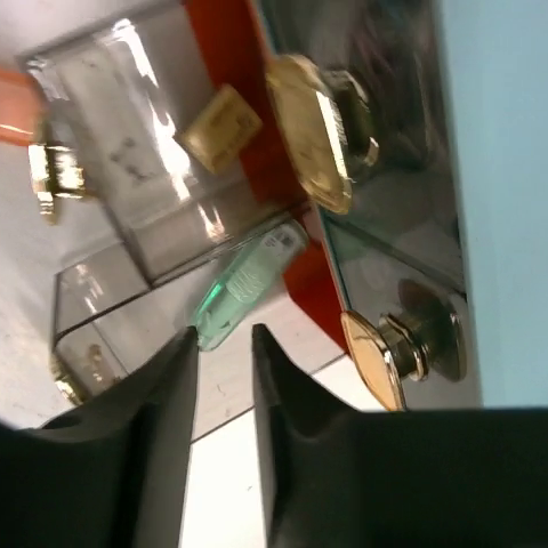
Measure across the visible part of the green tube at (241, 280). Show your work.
True size: about 2.7 cm
Edges: (226, 268), (262, 297)
Apparent size = sqrt((262 - 226)^2 + (297 - 268)^2) = 46 px
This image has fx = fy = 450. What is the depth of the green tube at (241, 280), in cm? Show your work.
Depth = focal length * true size / apparent size = 450 * 2.7 / 46 = 26.4 cm
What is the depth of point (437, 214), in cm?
9.9
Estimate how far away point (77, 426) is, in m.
0.071
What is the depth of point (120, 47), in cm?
18.5
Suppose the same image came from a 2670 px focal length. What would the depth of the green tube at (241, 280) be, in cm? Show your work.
Depth = focal length * true size / apparent size = 2670 * 2.7 / 46 = 156.7 cm
